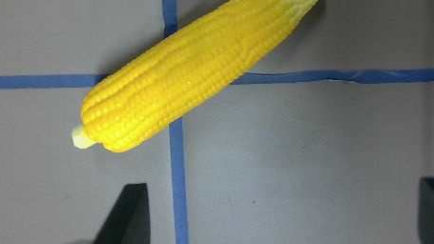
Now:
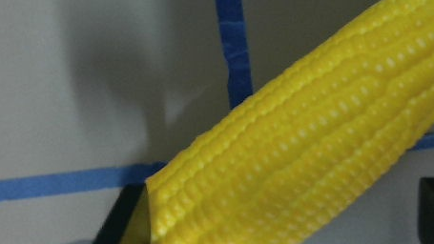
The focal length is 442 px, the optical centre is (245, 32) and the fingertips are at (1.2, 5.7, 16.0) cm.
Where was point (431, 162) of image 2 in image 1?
[276, 91]
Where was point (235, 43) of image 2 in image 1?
[169, 9]
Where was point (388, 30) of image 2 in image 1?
[241, 4]
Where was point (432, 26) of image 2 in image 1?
[260, 3]
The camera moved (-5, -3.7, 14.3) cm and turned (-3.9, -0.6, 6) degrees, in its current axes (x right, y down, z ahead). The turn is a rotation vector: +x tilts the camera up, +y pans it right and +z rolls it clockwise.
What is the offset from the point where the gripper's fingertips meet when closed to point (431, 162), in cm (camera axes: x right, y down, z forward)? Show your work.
Same point in image 1: (276, 91)
Lens distortion: small
Without the rotation = (276, 91) rotated by (3.9, 0.6, -6) degrees = (285, 57)
Disparity in x = 285 - 431 = -146 px
Pixels from centre = 285 - 245 = 40 px
Depth = (focal length · move right - pixels from centre · move ahead) / disparity = (442 · (-5) - 40 · 14.3) / (-146) = (-2210 - 572) / (-146) = -2782 / (-146) = 19.1 cm
Right of the camera = (x - centre x) · depth / focal length = (431 - 245) · 19.1 / 442 = 8.0 cm
Down from the camera = (y - centre y) · depth / focal length = (162 - 32) · 19.1 / 442 = 5.6 cm
From the fingertips = (right, down, depth) - fingertips = (8.0, 5.6, 19.1) - (1.2, 5.7, 16.0) = (6.8, -0.1, 3.1) cm
Would closing now pinch that exact spot? no
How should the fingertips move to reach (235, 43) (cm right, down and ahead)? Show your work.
Same point in image 1: (169, 9)
Lens distortion: small
Without the rotation = (169, 9) rotated by (3.9, 0.6, -6) degrees = (170, -13)
Disparity in x = 170 - 235 = -65 px
Pixels from centre = 170 - 245 = -75 px
Depth = (focal length · move right - pixels from centre · move ahead) / disparity = (442 · (-5) - (-75) · 14.3) / (-65) = (-2210 - (-1072.5)) / (-65) = -1137.5 / (-65) = 17.5 cm
Right of the camera = (x - centre x) · depth / focal length = (235 - 245) · 17.5 / 442 = -0.4 cm
Down from the camera = (y - centre y) · depth / focal length = (43 - 32) · 17.5 / 442 = 0.4 cm
From the fingertips = (right, down, depth) - fingertips = (-0.4, 0.4, 17.5) - (1.2, 5.7, 16.0) = (-1.6, -5.3, 1.5) cm
Would closing now pinch that exact spot? no
